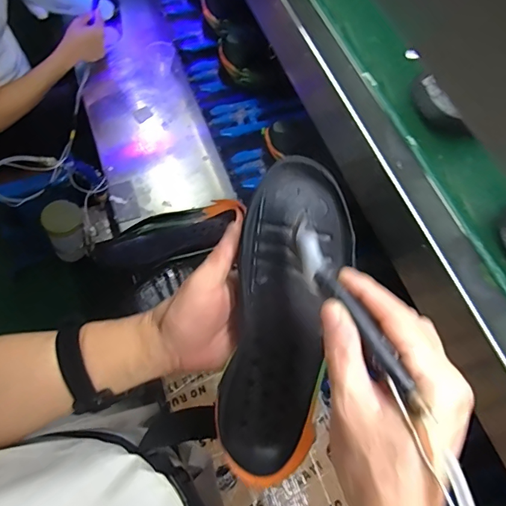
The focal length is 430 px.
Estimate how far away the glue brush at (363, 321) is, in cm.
27.7
